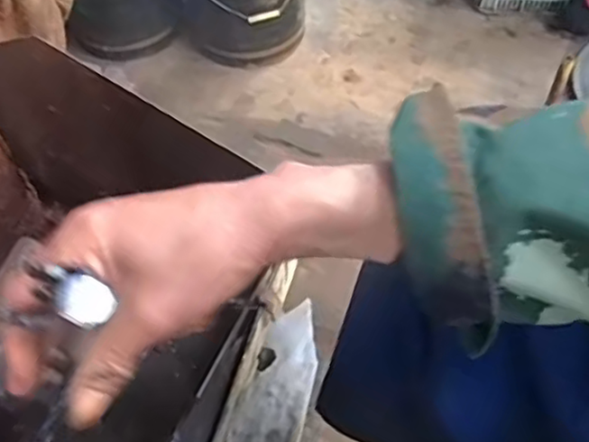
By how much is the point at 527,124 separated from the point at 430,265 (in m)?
0.075

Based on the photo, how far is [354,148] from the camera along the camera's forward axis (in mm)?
1666

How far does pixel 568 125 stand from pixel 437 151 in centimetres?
5.8

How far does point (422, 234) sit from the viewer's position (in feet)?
0.947

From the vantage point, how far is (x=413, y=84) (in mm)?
1816

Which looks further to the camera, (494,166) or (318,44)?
(318,44)

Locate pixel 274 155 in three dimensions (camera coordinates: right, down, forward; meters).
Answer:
(-0.051, -0.165, 1.654)

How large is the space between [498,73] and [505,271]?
1.642 meters

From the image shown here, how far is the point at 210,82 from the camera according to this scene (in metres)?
1.852

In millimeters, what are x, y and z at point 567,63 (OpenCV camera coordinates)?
(622, -360, 1538)

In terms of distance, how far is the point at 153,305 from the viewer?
0.948 ft

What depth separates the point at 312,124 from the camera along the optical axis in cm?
172.6

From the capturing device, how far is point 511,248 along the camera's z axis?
287 millimetres

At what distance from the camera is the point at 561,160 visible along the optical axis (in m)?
0.288

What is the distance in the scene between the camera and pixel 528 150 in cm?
28.9

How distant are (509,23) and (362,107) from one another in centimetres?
51.5

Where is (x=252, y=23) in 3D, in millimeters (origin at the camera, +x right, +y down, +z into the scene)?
(-112, -516, 1708)

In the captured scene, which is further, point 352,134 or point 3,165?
point 352,134

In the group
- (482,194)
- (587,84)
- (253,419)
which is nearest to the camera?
(482,194)

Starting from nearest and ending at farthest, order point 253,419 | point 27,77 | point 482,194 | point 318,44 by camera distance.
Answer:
1. point 482,194
2. point 27,77
3. point 253,419
4. point 318,44

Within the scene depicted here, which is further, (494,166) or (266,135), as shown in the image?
(266,135)

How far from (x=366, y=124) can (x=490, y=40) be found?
47.7cm

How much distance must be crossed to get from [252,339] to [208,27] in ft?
4.619
